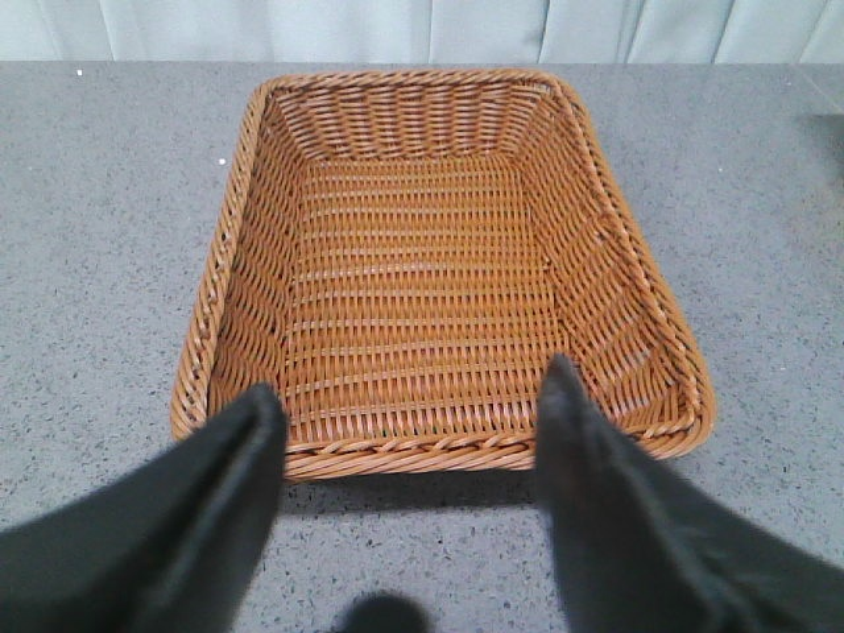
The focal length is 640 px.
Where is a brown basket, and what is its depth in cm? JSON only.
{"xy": [429, 234], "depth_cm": 45.5}
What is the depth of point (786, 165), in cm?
55.3
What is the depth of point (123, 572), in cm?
6.3
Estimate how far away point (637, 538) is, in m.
0.080
